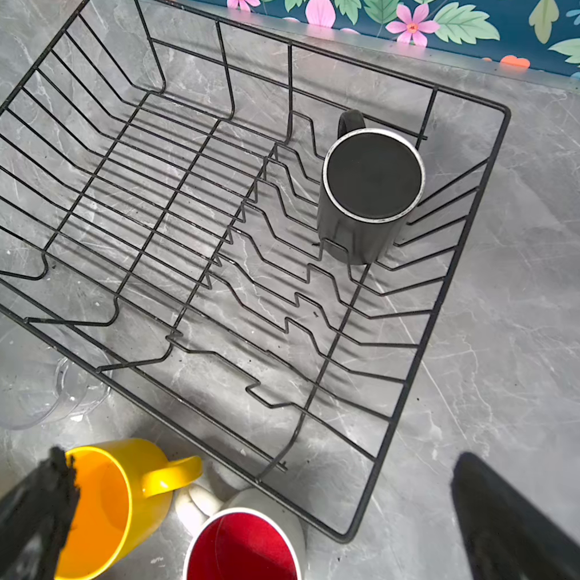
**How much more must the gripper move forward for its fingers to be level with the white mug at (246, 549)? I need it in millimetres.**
119 mm

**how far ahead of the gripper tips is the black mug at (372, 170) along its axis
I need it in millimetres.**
236 mm

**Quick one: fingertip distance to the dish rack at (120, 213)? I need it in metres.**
0.410 m

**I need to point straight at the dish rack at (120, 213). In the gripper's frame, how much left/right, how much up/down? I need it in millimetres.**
Left: 160 mm, down: 80 mm

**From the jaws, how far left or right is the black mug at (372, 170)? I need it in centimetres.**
Right: 9.3 cm

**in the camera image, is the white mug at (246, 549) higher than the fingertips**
No

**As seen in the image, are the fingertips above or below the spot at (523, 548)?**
Above

